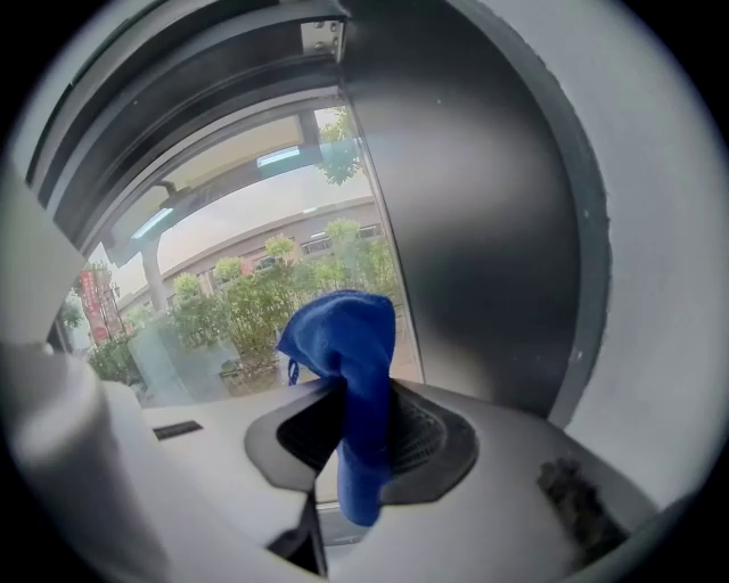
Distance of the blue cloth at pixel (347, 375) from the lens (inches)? About 2.8 inches.
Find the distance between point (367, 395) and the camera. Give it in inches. About 2.6 inches.
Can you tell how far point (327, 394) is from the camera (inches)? About 2.4 inches.
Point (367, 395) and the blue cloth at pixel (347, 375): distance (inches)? About 0.5 inches.
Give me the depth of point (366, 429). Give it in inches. About 2.6 inches.
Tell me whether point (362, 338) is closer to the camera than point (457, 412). No.
